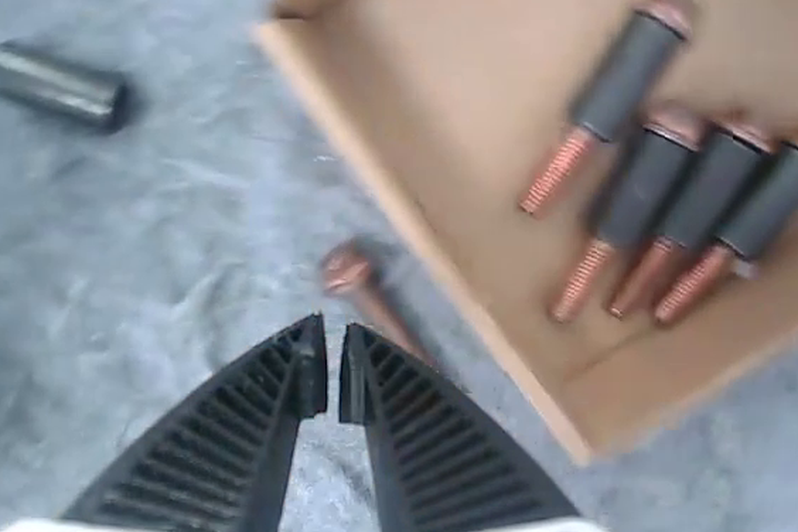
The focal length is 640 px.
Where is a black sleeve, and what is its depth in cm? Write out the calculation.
Location: (60, 87)
Opposite edges: (50, 111), (65, 59)
Span in the image = sqrt((65 - 50)**2 + (111 - 59)**2) = 54 px
Physical span ~ 1.7 cm
Distance = focal length * physical span / span in the image = 640 * 1.7 / 54 = 20.1 cm
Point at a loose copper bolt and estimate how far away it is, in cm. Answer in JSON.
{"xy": [353, 282], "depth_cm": 21.3}
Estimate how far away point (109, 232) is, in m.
0.21
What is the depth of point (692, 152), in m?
0.20
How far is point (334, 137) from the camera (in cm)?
17.2
